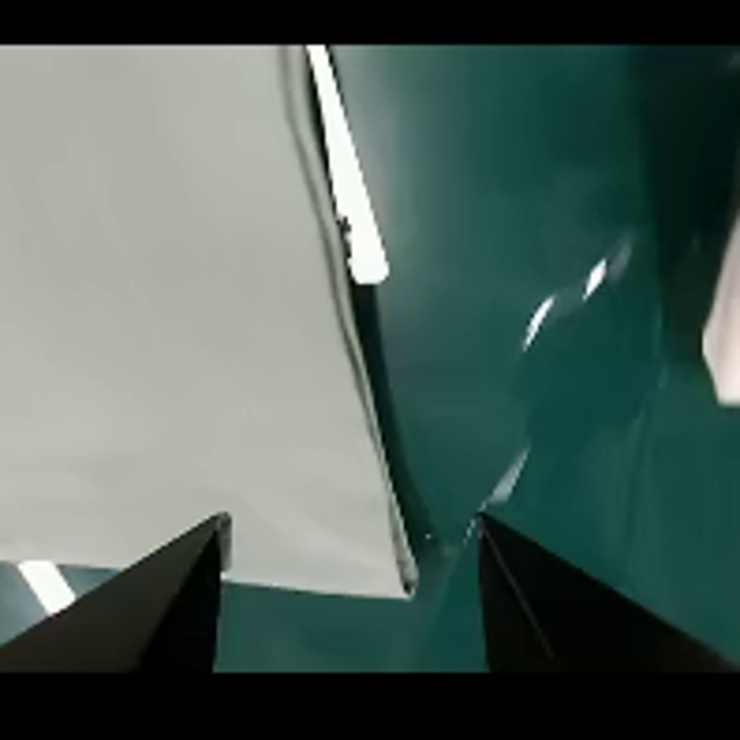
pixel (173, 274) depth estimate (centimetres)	27
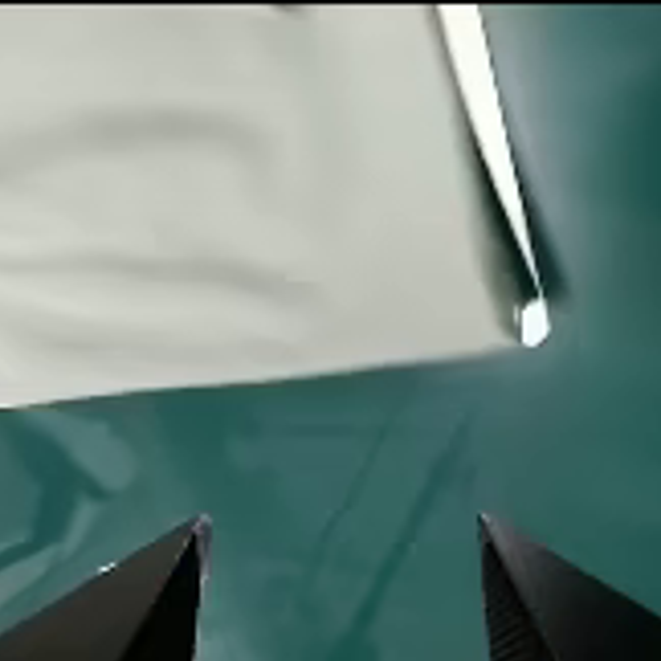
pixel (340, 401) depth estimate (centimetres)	27
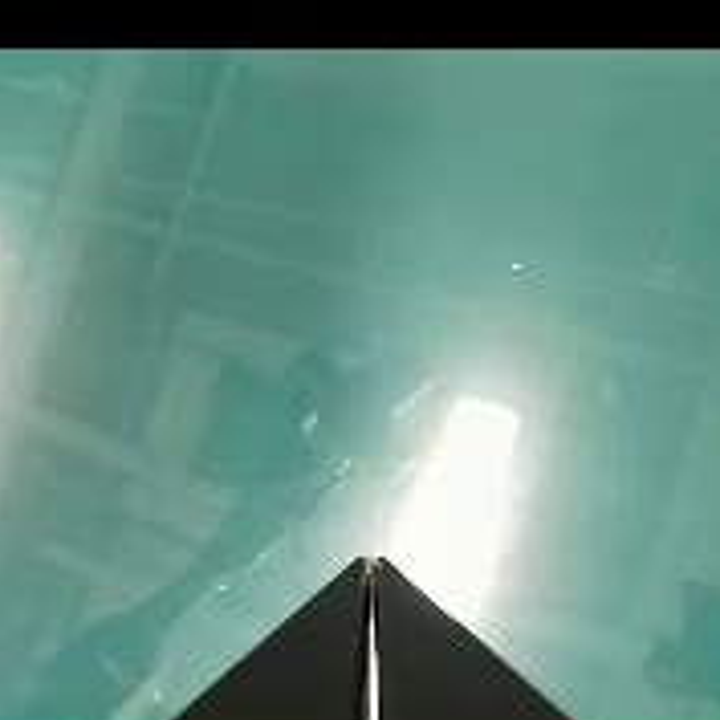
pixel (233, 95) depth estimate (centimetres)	47
